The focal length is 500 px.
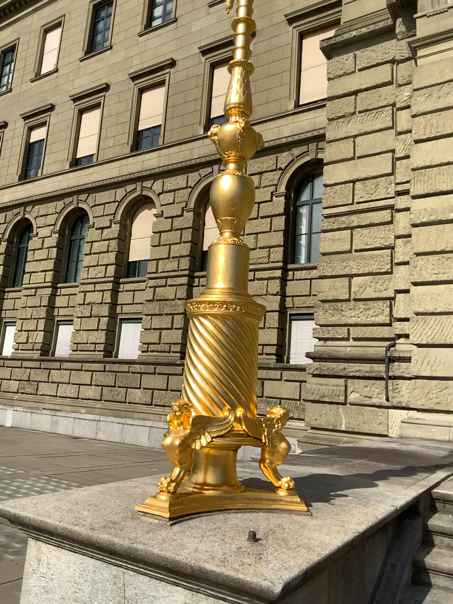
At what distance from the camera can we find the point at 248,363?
8.10 ft

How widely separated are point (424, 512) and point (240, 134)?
272cm

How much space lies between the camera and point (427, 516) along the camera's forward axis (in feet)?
10.9

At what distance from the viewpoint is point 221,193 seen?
106 inches

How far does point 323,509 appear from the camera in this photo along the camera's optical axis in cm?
242

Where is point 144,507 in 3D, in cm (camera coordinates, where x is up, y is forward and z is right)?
(-90, 213, -35)

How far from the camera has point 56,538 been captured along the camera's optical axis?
6.79 ft

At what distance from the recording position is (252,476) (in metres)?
2.53

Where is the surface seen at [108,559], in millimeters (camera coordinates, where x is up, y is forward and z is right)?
(-1024, 1948, -455)

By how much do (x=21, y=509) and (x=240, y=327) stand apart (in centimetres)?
128

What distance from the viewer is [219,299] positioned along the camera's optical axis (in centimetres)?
250

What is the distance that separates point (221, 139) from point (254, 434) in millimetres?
1578

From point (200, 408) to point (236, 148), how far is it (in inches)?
55.1

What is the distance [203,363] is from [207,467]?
18.9 inches

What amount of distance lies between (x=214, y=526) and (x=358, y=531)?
0.62 metres

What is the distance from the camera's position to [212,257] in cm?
264

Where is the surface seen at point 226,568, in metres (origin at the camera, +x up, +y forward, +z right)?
(-0.88, 1.62, 0.00)

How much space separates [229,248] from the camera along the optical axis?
2.61 meters
